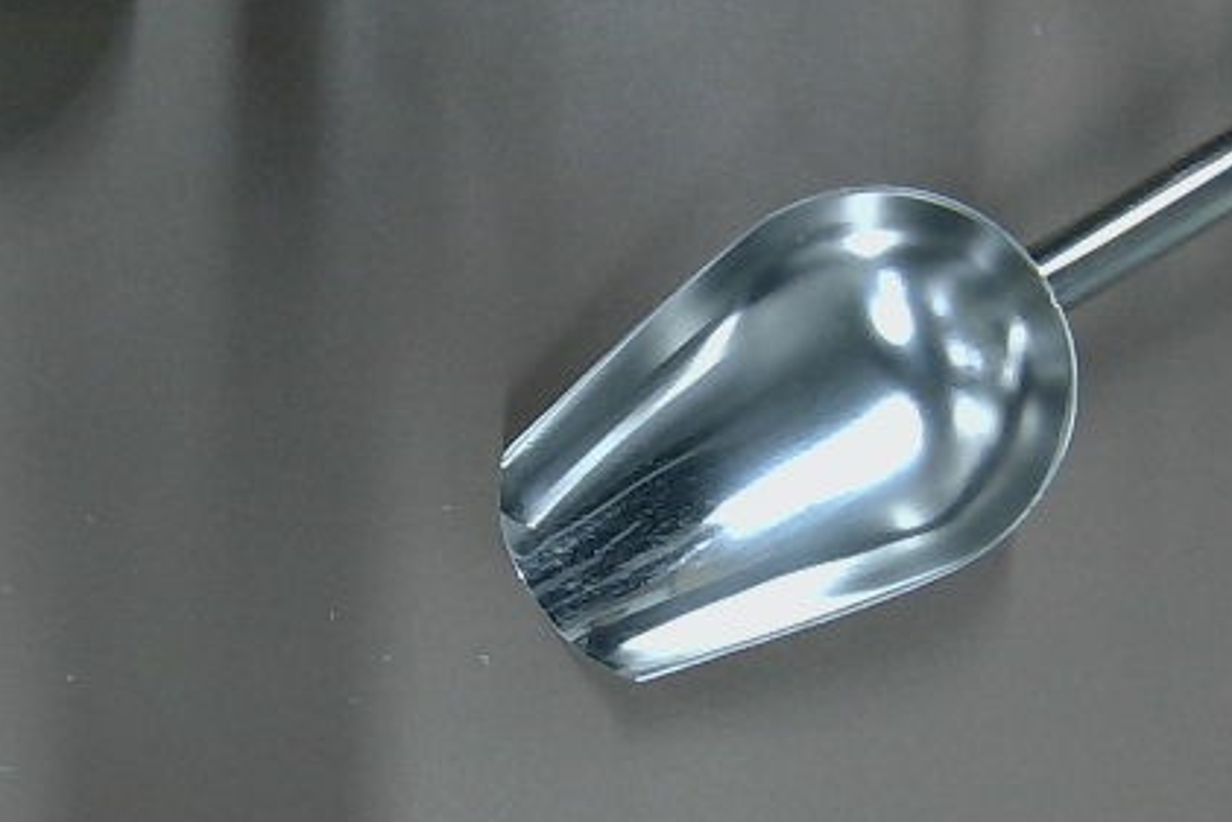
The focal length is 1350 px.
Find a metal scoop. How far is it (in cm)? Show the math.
Pixel: (835, 419)
Endpoints: (863, 191), (1067, 443)
Size in pixels = √((1067 − 863)² + (443 − 191)²) = 324 px
True size ≈ 7.8 cm
Distance from the camera = focal length × true size ÷ size in pixels = 1350 × 7.8 ÷ 324 = 32.5 cm
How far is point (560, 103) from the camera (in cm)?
36.3
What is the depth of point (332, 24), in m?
0.36
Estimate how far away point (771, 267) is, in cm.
33.2
